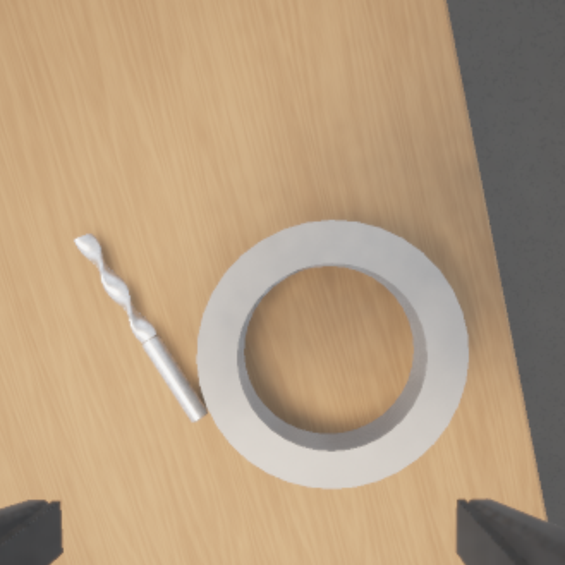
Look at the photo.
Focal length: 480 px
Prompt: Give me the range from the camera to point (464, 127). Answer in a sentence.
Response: From the lens, point (464, 127) is about 21.1 cm away.

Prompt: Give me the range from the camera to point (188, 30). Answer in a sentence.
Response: From the lens, point (188, 30) is about 21.7 cm away.

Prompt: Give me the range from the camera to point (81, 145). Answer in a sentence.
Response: From the lens, point (81, 145) is about 21.8 cm away.

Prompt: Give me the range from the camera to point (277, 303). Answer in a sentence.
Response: From the lens, point (277, 303) is about 21.3 cm away.

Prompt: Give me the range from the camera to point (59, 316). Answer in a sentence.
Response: From the lens, point (59, 316) is about 21.7 cm away.

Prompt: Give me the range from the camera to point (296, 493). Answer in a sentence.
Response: From the lens, point (296, 493) is about 21.1 cm away.

